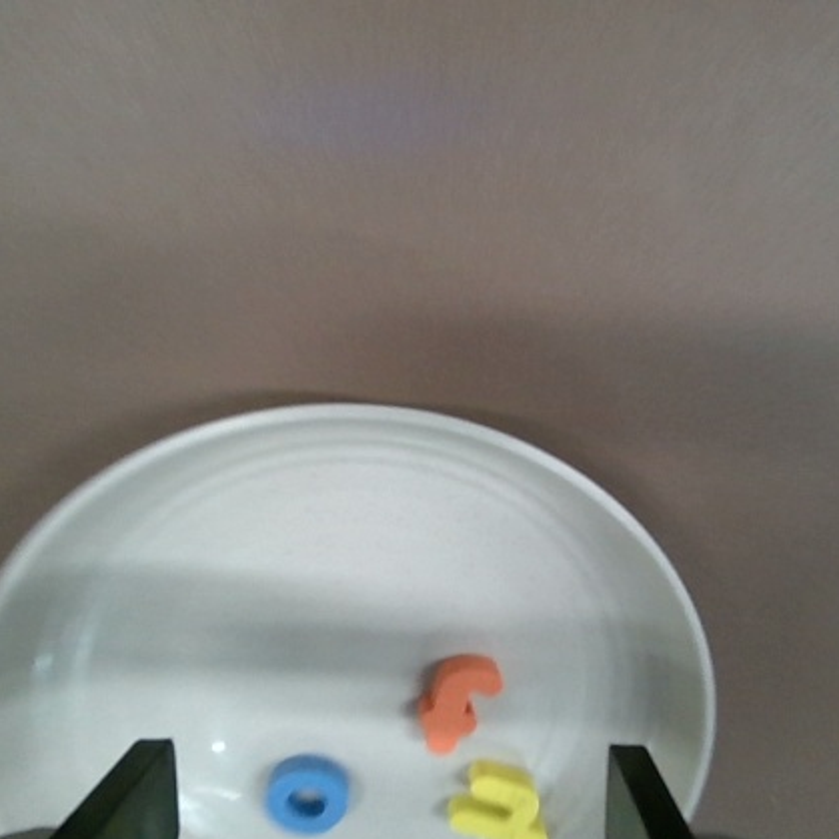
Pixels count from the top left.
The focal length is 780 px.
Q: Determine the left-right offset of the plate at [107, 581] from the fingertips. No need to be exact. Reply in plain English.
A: The horizontal offset in the image from the tool tip to the plate at [107, 581] is 3in left.
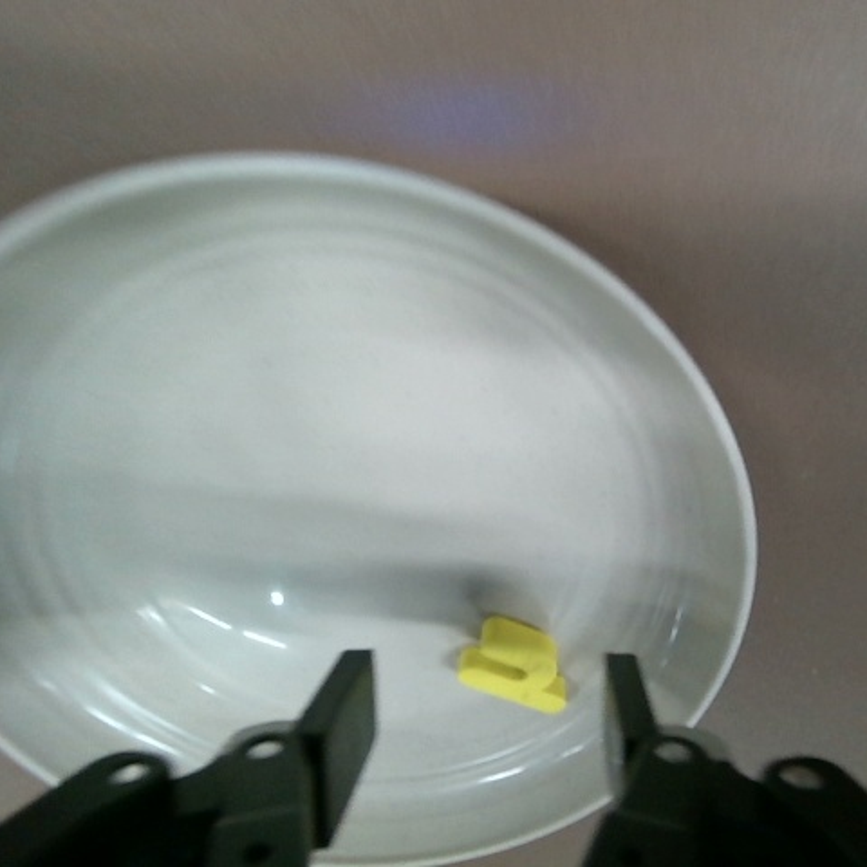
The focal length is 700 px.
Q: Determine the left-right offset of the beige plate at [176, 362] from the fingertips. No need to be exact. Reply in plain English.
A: The horizontal offset in the image from the tool tip to the beige plate at [176, 362] is 3in left.
